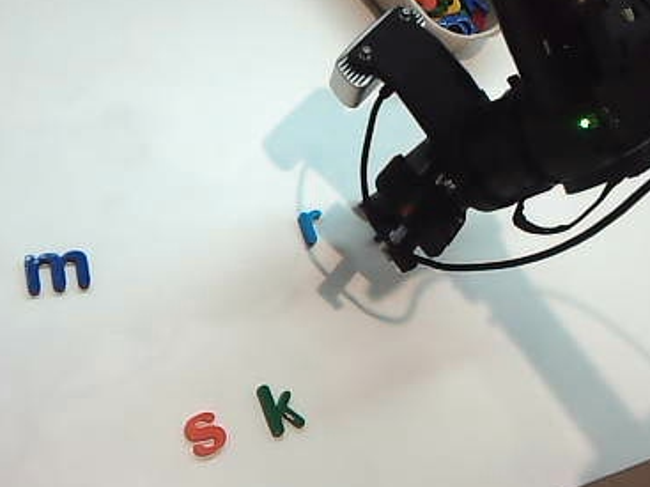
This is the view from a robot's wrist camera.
how far is it the surface at (378, 418) to the surface at (523, 6)
Reply in plain English.
Approximately 27.1 centimeters.

how far is it the surface at (236, 427) to the surface at (275, 234)
Reply in plain English.
Approximately 13.0 centimeters.

how far is it the surface at (169, 385) to the surface at (224, 167)
Reply in plain English.
Approximately 15.2 centimeters.

Is it the surface at (523, 6) or the surface at (224, 167) that's closer to the camera? Reply in plain English.
The surface at (523, 6) is the nearer one.

